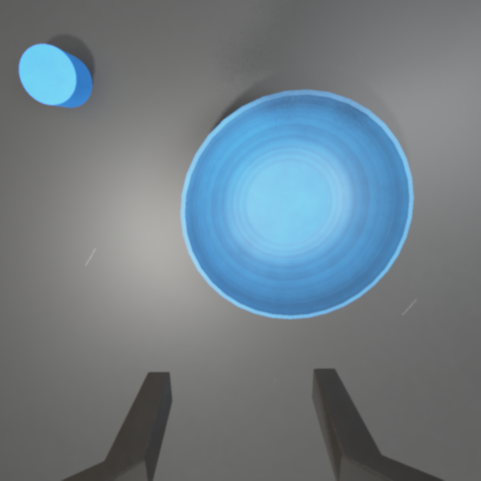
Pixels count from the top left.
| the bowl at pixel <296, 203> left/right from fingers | right by 5.0 centimeters |
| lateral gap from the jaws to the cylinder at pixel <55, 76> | left by 12.4 centimeters |
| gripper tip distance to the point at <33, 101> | 27.7 centimeters |
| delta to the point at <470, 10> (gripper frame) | right by 17.4 centimeters / up by 14.8 centimeters / forward by 22.2 centimeters |
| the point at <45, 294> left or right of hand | left |
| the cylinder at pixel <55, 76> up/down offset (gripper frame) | up by 9.7 centimeters |
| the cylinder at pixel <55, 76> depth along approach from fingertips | 18.4 centimeters |
